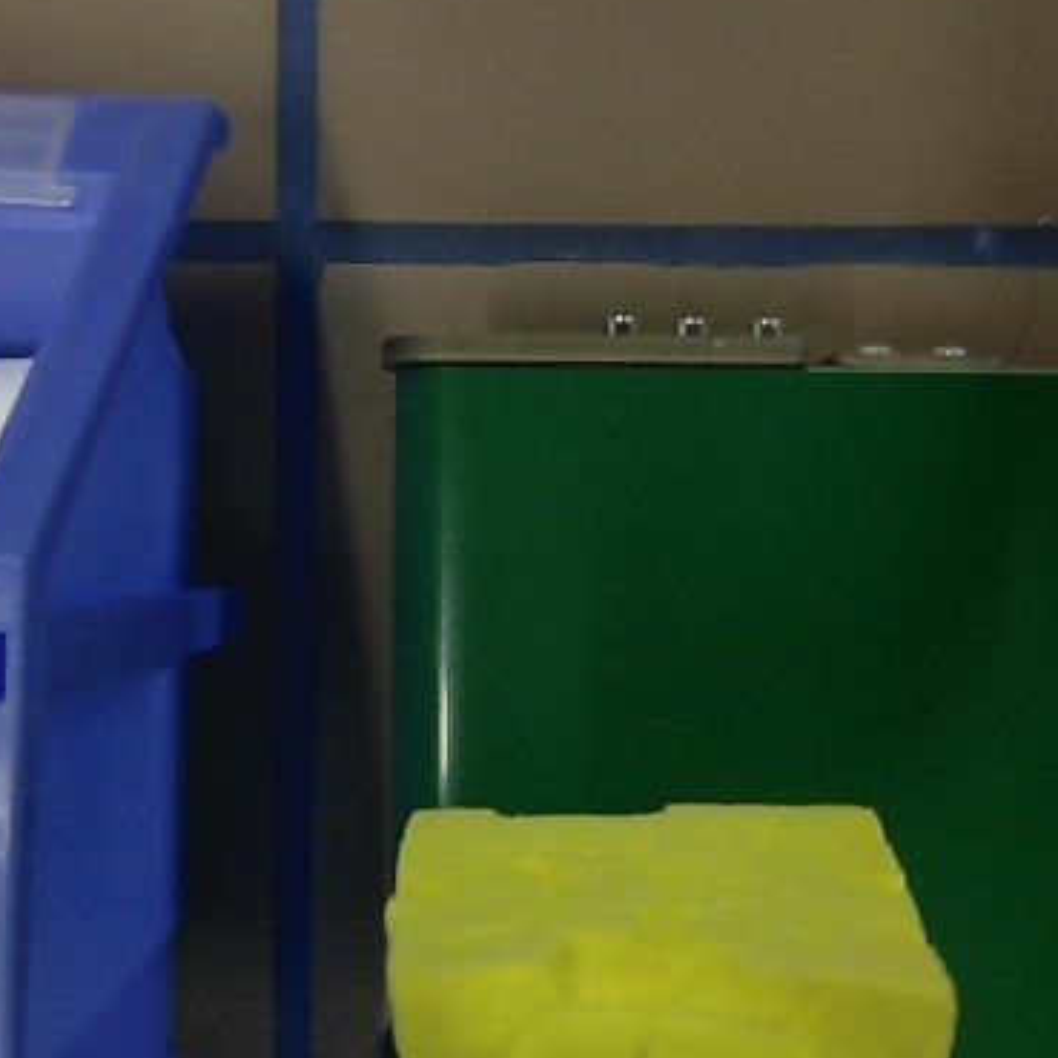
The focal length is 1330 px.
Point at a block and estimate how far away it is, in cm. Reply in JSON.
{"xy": [666, 1022], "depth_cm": 12.9}
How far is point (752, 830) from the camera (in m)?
0.163
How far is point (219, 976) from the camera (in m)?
0.319
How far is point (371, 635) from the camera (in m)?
0.313
